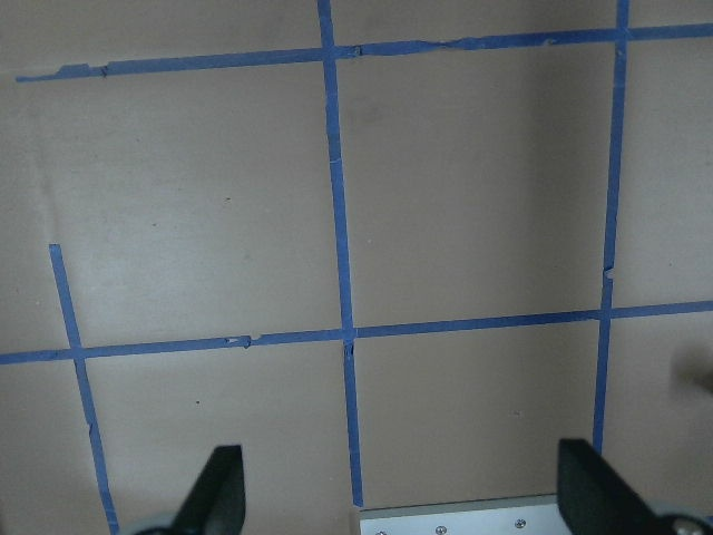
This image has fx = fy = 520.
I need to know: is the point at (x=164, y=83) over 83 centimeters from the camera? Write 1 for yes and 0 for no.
0

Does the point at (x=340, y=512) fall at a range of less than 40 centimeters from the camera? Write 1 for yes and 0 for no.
0

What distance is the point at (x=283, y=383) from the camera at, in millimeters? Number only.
486

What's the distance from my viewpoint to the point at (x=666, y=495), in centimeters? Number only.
53.4

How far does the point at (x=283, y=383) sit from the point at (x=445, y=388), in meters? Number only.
0.153

